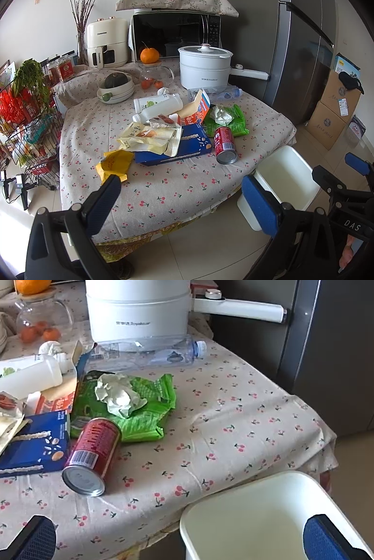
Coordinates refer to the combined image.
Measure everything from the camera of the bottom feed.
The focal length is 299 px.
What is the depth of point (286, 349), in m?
0.64
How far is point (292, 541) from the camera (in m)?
0.47
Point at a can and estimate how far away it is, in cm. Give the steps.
Location: (91, 455)
Edges: (72, 450), (111, 461)
Apparent span = sqrt((111 - 72)^2 + (461 - 450)^2) = 41 px
Physical span ≈ 4.4 cm
Distance from the camera = focal length * physical span / apparent span = 299 * 4.4 / 41 = 32.1 cm
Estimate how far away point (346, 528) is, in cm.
35.6
